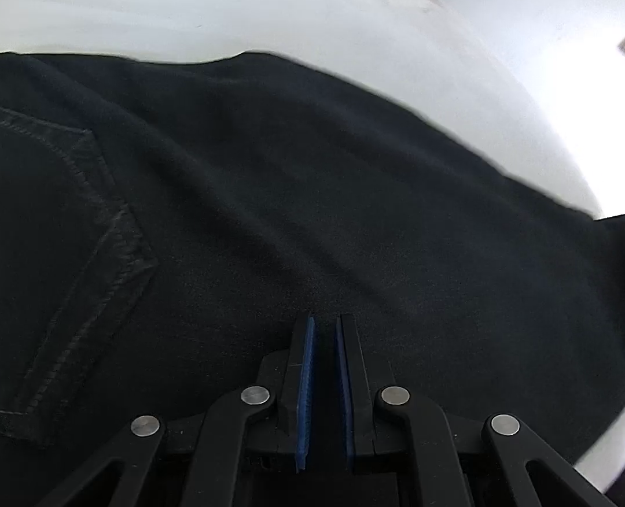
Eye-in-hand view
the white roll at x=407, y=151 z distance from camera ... no white roll visible
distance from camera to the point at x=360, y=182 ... 17.1cm
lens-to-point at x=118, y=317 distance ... 10.5cm
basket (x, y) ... no basket in view
